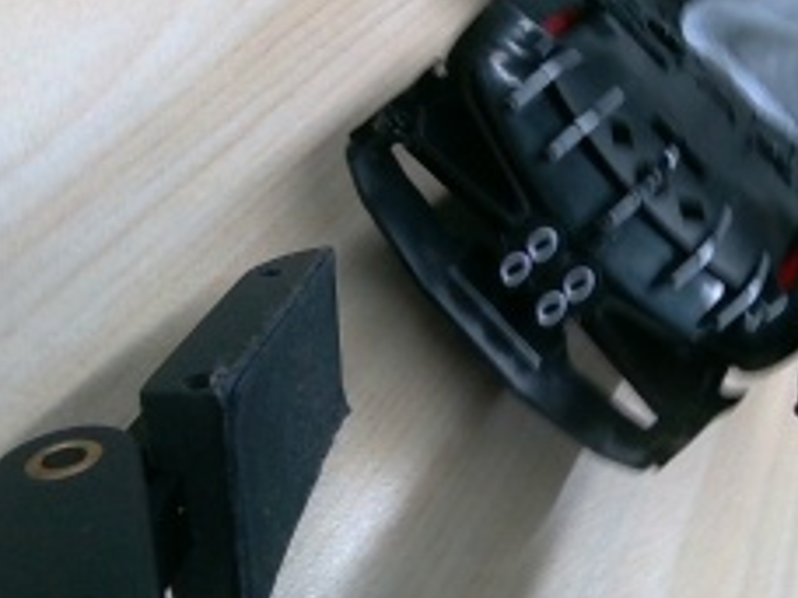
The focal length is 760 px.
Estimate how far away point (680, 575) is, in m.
0.128
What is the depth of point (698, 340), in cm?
9.2
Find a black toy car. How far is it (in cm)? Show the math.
Position in the image: (589, 250)
Edge pixels: (462, 34), (758, 370)
Size in the image = √((758 - 462)² + (370 - 34)²) = 448 px
Actual size ≈ 5.6 cm
Depth = focal length · actual size / size in the image = 760 · 5.6 / 448 = 9.5 cm
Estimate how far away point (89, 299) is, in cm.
10.2
